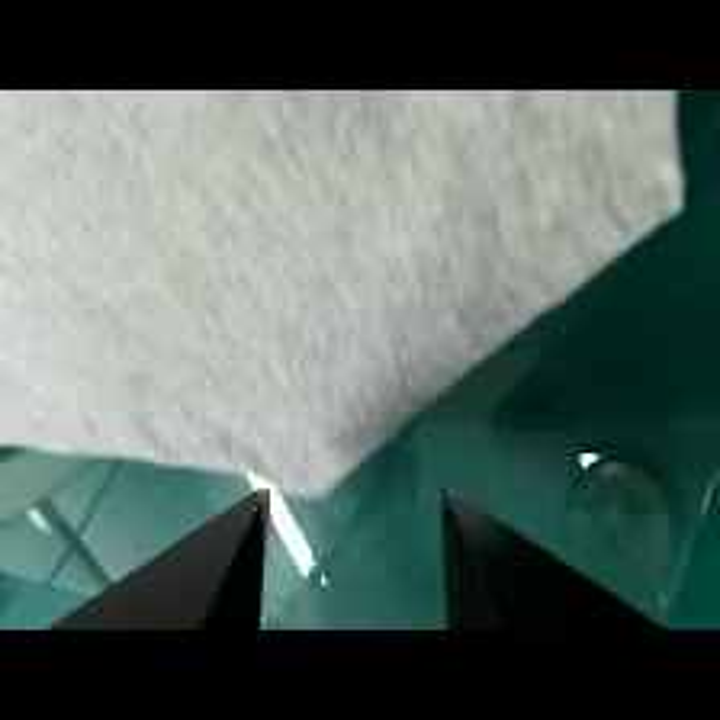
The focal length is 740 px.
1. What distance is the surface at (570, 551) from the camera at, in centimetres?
Around 18.1 cm.
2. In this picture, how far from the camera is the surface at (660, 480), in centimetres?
Around 15.4 cm.
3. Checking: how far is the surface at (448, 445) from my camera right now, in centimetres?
Around 17.5 cm.
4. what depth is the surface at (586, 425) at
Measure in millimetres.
Around 154 mm.
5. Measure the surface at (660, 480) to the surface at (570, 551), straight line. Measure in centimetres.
Around 3.5 cm.
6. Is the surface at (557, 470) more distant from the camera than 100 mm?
Yep.
